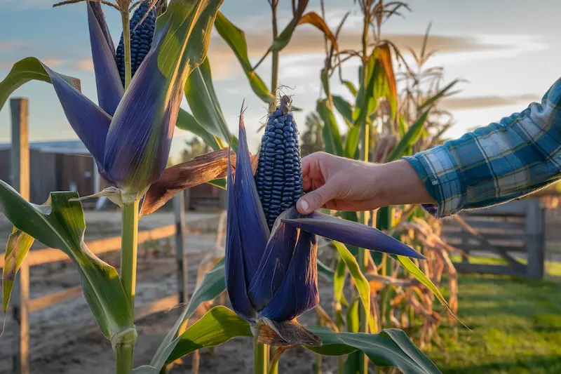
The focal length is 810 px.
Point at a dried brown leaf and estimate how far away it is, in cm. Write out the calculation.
Pixel: (188, 177)
Opposite edges: (140, 211), (257, 155)
Apparent size = √((257 - 140)² + (211 - 155)²) = 130 px
True size ≈ 16.3 cm
Depth = focal length × true size / apparent size = 810 × 16.3 / 130 = 101.6 cm
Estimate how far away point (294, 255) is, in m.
0.897
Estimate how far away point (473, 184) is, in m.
1.193
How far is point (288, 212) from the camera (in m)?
0.895
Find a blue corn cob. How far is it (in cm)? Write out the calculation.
Pixel: (279, 163)
Opposite edges: (271, 227), (285, 95)
Apparent size = √((285 - 271)² + (227 - 95)²) = 133 px
True size ≈ 14.9 cm
Depth = focal length × true size / apparent size = 810 × 14.9 / 133 = 90.7 cm
